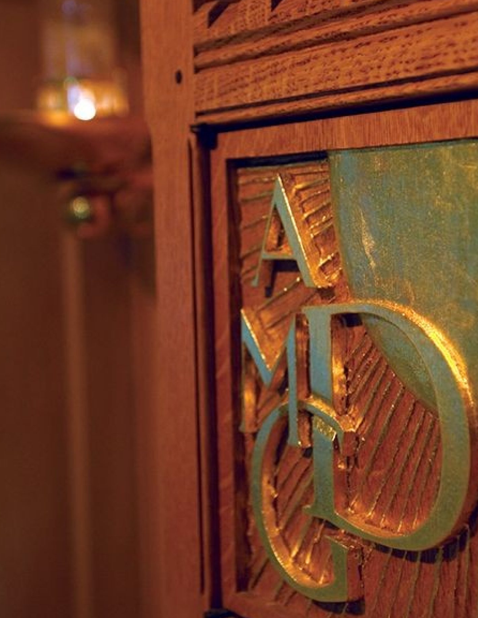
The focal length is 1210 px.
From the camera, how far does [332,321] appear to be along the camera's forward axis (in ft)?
2.07

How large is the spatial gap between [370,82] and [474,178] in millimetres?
77

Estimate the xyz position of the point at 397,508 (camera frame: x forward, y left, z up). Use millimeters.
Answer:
(605, -79, -100)

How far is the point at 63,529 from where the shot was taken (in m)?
1.66

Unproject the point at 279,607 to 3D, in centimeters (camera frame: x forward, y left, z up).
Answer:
(69, -2, -17)

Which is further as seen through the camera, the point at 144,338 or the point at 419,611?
the point at 144,338

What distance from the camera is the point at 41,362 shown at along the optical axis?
164cm

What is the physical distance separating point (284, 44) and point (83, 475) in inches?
43.2

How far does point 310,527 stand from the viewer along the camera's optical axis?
67 cm

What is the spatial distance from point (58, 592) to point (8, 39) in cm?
75

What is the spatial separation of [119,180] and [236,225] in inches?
27.4

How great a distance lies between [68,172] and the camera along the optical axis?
1367 millimetres

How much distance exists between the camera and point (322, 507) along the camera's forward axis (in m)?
0.64

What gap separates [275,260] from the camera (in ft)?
2.23

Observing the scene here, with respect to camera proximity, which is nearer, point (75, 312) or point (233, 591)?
point (233, 591)

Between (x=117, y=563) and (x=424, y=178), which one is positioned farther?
(x=117, y=563)

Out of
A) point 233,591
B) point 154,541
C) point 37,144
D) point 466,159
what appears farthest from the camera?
point 154,541

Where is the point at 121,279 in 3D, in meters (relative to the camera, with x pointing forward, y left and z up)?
(1.63, 0.16, 0.04)

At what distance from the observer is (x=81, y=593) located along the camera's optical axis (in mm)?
1675

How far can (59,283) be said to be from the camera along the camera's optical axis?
5.37ft

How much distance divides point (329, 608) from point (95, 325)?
39.7 inches

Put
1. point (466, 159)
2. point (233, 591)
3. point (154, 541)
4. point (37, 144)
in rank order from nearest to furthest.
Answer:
point (466, 159), point (233, 591), point (37, 144), point (154, 541)

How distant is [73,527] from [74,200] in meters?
0.52
